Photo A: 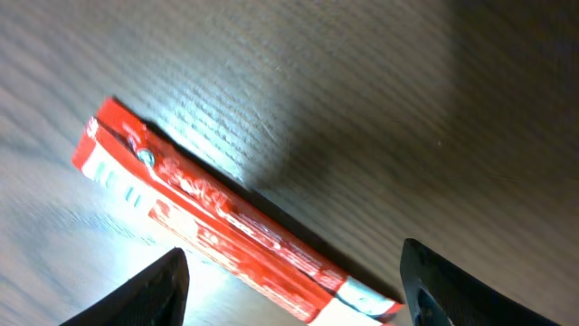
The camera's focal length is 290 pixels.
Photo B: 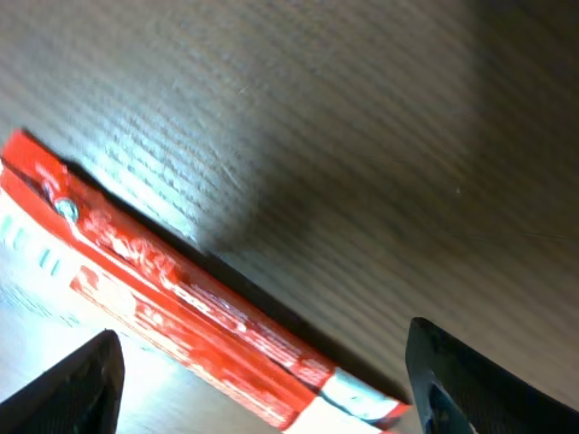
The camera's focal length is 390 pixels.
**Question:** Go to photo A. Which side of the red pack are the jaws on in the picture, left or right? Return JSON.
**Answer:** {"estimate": "right"}

